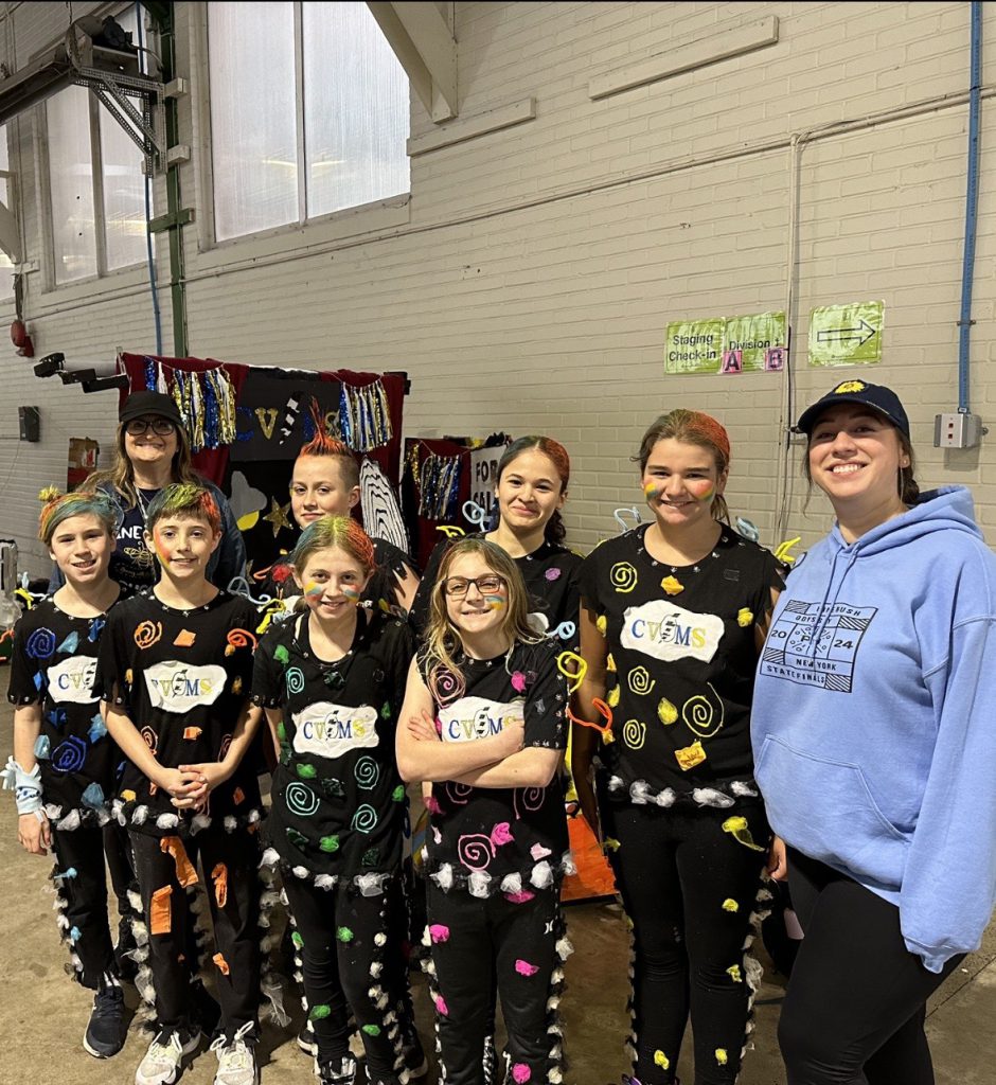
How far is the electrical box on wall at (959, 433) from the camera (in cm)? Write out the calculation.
Opposite edges: (934, 431), (984, 431)
Physical size ≈ 18.4 cm
Size in the image = 984 − 934 = 50 px
Focal length ≈ 850 px
Depth = focal length × physical size ÷ size in the image = 850 × 18.4 ÷ 50 = 312.8 cm
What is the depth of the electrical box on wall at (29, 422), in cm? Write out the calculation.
Opposite edges: (29, 405), (30, 443)
Physical size ≈ 38.3 cm
Size in the image = √((30 − 29)² + (443 − 405)²) = 38 px
Depth = focal length × physical size ÷ size in the image = 850 × 38.3 ÷ 38 = 856.7 cm
